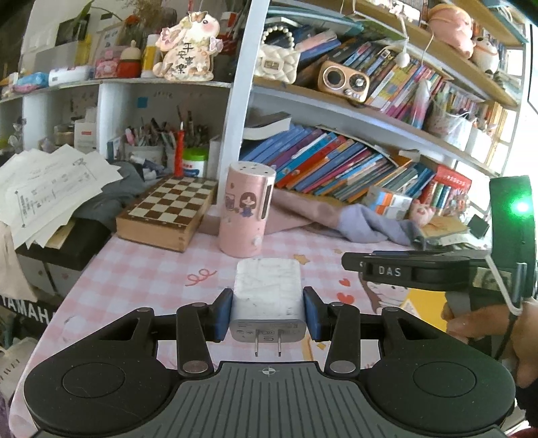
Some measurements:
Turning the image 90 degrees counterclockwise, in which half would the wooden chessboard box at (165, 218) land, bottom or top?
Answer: Bottom.
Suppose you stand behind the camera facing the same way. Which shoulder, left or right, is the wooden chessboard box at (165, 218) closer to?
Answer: Left.
